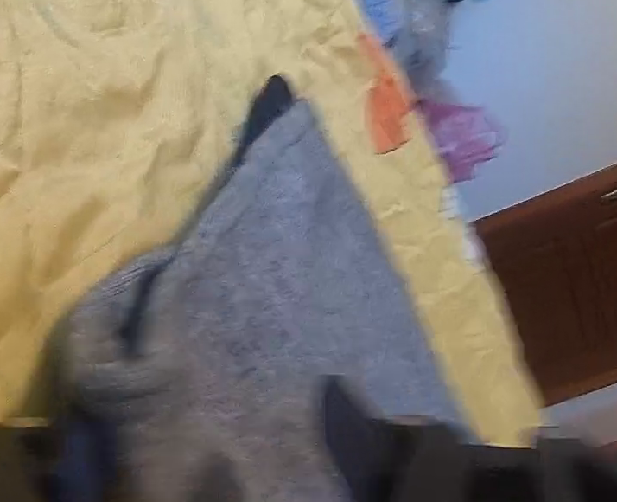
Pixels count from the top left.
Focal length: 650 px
[request] I want to know how far point [1, 302] is from point [492, 151]. Measure in m.
[reply] Around 2.08 meters
[request] Could you estimate how far point [521, 28] is from the camera in m?
[reply] Around 2.17 meters
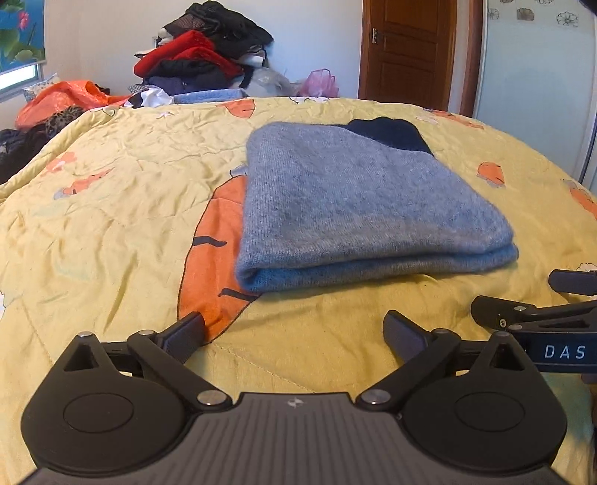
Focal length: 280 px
[request] I want to know how far point [281, 62] is from point [513, 265]. Measure in m.
[reply] Around 2.39 meters
[request] Could you estimate how far point [499, 346] is from the camera in m?
[reply] Around 0.07 meters
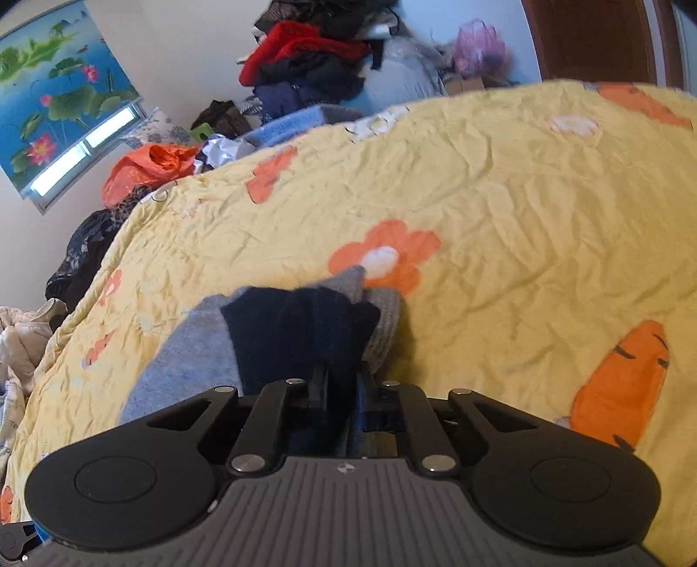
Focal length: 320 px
[request] I want to know how far point [387, 60] is from point [418, 451]. Measure in m.
[reply] Around 1.77 meters
[request] Could you estimate how far point [167, 304] is from the camera in m?
[reply] Around 0.37 meters
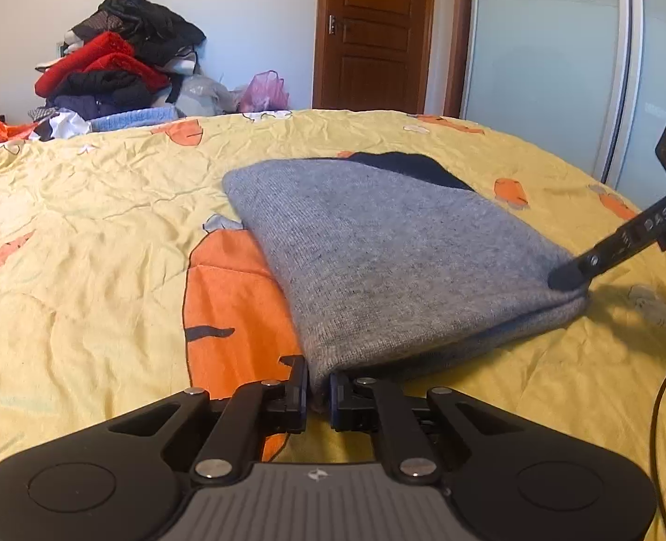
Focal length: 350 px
[request] I want to know how far point [132, 324] is from point [236, 67]. Measure in m.
[reply] Around 2.34 meters
[request] Could you estimate how far point [236, 67] is from the camera in m?
[reply] Around 1.99 meters
